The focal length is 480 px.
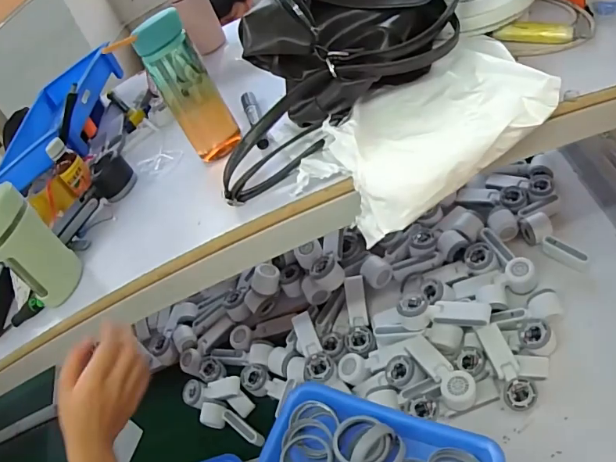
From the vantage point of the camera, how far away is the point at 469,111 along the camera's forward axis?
1.424 feet

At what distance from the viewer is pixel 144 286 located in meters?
0.530

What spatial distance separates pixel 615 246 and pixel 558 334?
9.28 inches

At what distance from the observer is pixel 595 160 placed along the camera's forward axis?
0.974 m

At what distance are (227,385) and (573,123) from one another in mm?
839

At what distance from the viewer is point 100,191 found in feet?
2.155

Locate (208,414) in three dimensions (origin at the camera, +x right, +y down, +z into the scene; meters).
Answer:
(-0.233, 0.375, 0.966)

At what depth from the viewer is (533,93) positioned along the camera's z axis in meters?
0.405

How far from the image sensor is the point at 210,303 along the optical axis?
45.44 inches

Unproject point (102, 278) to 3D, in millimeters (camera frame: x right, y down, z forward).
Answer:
(-264, 50, 563)

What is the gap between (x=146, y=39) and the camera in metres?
0.495

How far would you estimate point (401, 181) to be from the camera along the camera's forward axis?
437 mm

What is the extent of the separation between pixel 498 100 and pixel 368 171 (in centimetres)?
14.3

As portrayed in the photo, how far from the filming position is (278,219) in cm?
49.6

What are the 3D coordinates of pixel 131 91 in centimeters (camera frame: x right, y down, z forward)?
(-37.8, -27.9, 91.3)
